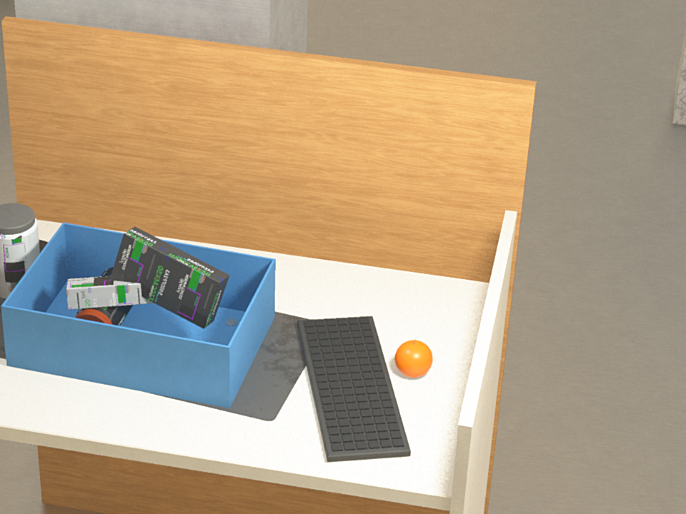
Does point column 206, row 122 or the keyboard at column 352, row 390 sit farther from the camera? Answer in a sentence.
Between point column 206, row 122 and the keyboard at column 352, row 390, the more distant from the lens is point column 206, row 122.
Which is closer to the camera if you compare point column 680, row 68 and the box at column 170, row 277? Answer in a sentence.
Looking at point column 680, row 68 and the box at column 170, row 277, what sits nearer the lens is the box at column 170, row 277.
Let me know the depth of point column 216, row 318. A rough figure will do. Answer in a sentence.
In camera coordinates, point column 216, row 318 has a depth of 2.9 meters.
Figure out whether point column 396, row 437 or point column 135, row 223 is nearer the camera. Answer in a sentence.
Out of point column 135, row 223 and point column 396, row 437, closest to the camera is point column 396, row 437.
